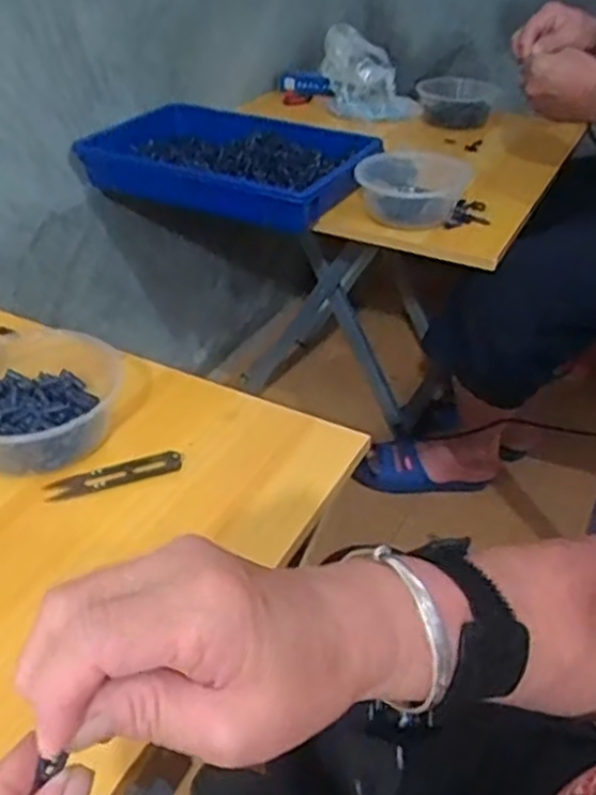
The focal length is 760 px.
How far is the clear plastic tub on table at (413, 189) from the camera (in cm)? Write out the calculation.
Edge pixels: (354, 172), (472, 179)
Real size ≈ 14.3 cm
Size in the image = √((472 - 354)² + (179 - 172)²) = 118 px
Depth = focal length · real size / size in the image = 760 · 14.3 / 118 = 92.1 cm
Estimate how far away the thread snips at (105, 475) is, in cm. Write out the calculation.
Edge pixels: (48, 493), (182, 458)
Real size ≈ 10.2 cm
Size in the image = √((182 - 48)² + (493 - 458)²) = 138 px
Depth = focal length · real size / size in the image = 760 · 10.2 / 138 = 56.2 cm
